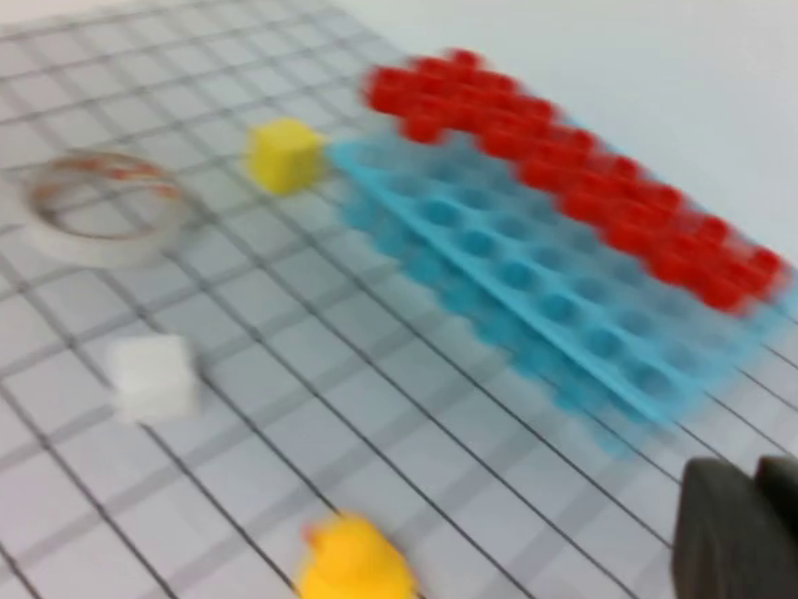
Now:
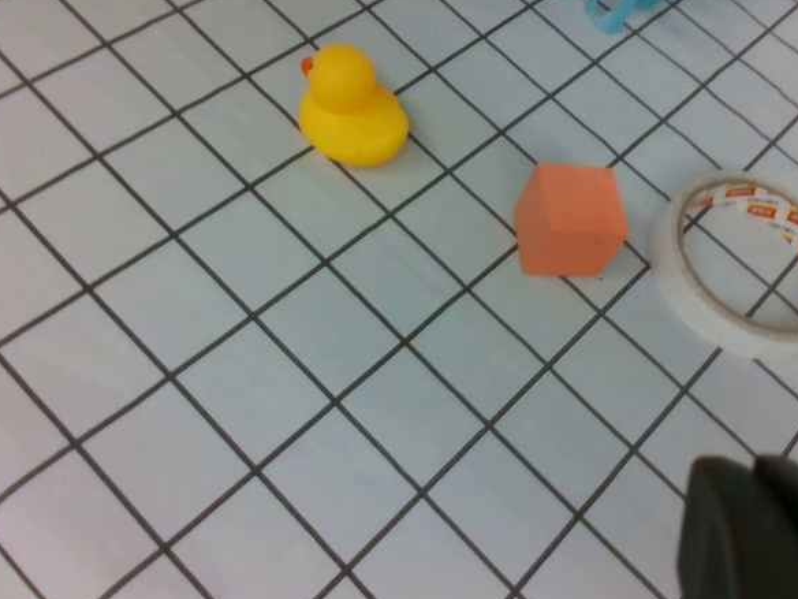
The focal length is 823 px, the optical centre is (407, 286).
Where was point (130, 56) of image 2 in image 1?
[134, 529]
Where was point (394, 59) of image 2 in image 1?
[406, 508]
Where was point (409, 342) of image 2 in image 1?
out of view
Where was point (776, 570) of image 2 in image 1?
on the gripper
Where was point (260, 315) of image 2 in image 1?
out of view
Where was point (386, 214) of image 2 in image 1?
out of view
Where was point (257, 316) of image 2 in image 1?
out of view
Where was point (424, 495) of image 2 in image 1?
out of view
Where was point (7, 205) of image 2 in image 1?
out of view
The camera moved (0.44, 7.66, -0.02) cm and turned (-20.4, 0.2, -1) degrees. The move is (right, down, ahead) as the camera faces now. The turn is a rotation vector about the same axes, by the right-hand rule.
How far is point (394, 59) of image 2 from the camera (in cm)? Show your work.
In image 1: (406, 508)
Lens distortion: small
With the camera's turn undone = (406, 508) rotated by (20.4, -0.2, 1) degrees = (402, 210)
Parallax in y = 210 - 59 = 151 px
Pixels from centre = 210 - 286 = -76 px
Depth = (focal length * move down - pixels from centre * move ahead) / parallax = (823 * 7.66 - (-76) * (-0.02)) / 151 = (6304.18 - 1.52) / 151 = 6302.66 / 151 = 41.7 cm
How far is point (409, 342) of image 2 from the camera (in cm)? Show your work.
In image 1: out of view, so can't triangulate
Depth ~ 34.7 cm
